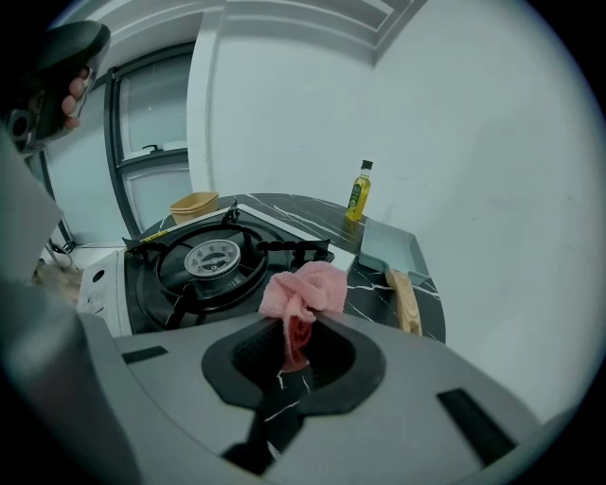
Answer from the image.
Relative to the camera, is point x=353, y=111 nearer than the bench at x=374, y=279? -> No
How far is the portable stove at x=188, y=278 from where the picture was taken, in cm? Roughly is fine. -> Roughly 13 centimetres
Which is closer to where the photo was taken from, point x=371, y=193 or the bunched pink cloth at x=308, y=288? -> The bunched pink cloth at x=308, y=288
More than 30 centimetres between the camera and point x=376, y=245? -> Yes
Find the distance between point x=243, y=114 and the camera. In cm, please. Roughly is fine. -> Roughly 60 centimetres
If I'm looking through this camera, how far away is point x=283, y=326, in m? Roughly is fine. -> Roughly 0.09 metres
